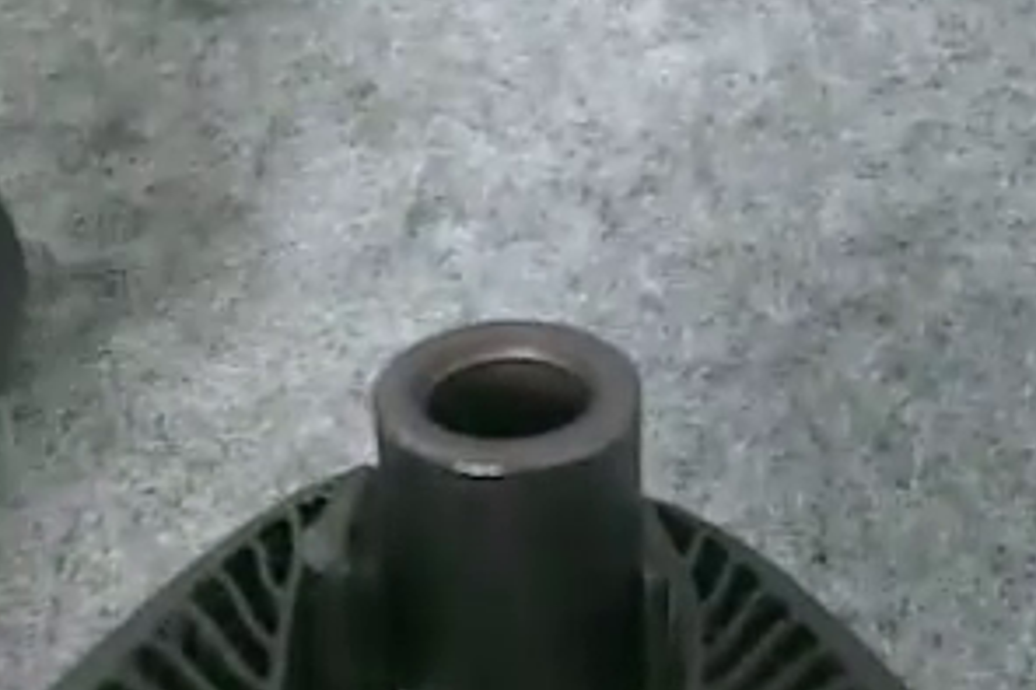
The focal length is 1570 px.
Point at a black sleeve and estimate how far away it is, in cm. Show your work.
Location: (509, 667)
Endpoints: (383, 581), (642, 581)
Apparent span = 642 − 383 = 259 px
True span ≈ 1.9 cm
Distance from the camera = focal length × true span ÷ apparent span = 1570 × 1.9 ÷ 259 = 11.5 cm
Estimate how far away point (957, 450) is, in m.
0.231
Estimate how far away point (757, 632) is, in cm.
11.1
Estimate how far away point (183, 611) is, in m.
0.105
